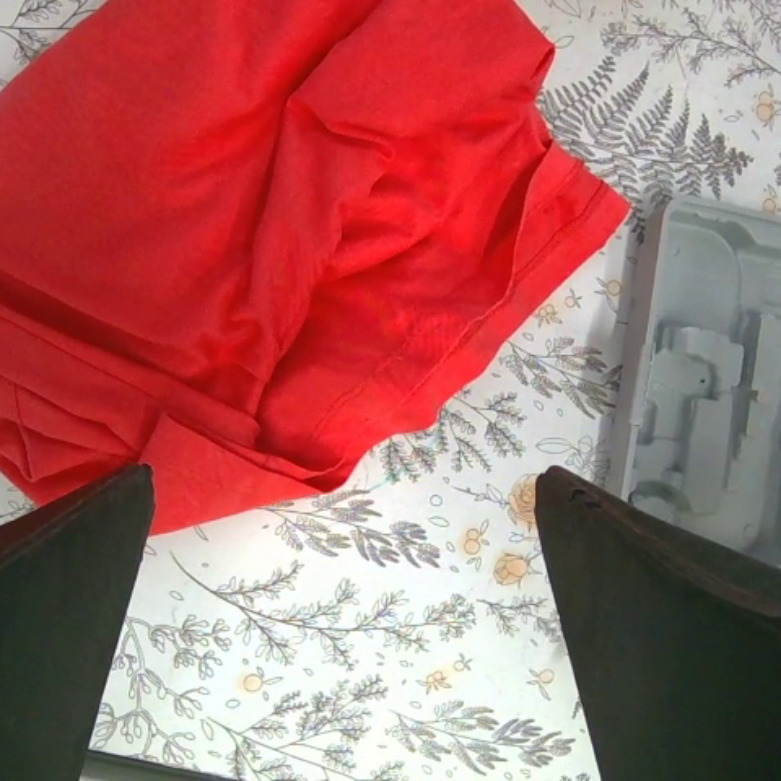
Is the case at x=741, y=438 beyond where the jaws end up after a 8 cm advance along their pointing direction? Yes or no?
yes
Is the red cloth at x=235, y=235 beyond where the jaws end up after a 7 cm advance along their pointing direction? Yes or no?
yes
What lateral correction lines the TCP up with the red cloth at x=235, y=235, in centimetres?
My estimate is 4.8 cm left.
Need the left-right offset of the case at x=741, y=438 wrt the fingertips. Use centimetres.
It's 21.9 cm right.
